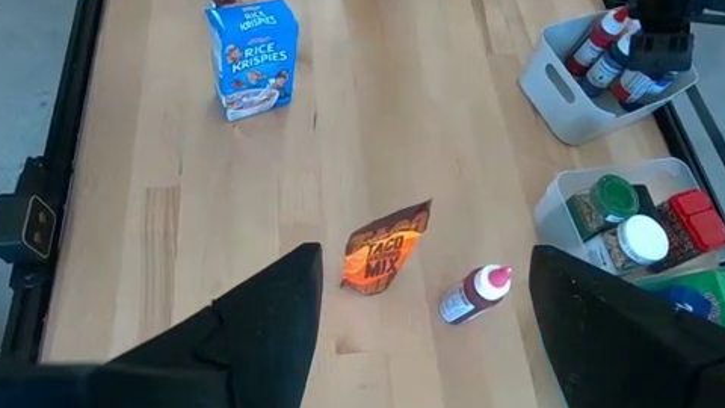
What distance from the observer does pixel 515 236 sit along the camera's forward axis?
1.771 feet

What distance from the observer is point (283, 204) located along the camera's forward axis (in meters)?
0.505

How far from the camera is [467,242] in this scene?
525 millimetres

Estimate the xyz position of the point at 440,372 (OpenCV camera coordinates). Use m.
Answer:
(0.073, 0.157, 0.462)

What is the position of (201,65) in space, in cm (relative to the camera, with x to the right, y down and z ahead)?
(-18.2, -15.8, 55.9)

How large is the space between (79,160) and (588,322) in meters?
0.514

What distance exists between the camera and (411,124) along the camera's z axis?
1.897 feet

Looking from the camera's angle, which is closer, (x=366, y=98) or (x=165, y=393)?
(x=165, y=393)

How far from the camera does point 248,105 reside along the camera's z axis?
1.711 ft

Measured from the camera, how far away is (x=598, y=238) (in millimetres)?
469

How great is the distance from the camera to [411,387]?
45.2cm

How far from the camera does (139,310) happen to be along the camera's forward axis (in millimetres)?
438

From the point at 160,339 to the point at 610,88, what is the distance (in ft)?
2.283

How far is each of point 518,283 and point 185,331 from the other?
1.613 feet

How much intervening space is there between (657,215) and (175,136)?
50.3 cm

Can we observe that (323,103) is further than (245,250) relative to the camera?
Yes

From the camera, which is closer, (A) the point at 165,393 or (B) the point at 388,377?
(A) the point at 165,393

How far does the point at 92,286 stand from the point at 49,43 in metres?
1.393

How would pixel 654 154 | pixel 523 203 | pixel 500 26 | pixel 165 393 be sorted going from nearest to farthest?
pixel 165 393
pixel 523 203
pixel 654 154
pixel 500 26

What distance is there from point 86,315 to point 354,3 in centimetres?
47.8

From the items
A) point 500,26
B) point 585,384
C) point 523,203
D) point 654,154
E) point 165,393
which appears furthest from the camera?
point 500,26

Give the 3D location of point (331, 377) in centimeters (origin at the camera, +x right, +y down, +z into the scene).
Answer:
(-2.7, 15.3, 44.3)

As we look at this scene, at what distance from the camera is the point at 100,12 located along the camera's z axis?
1.859 ft
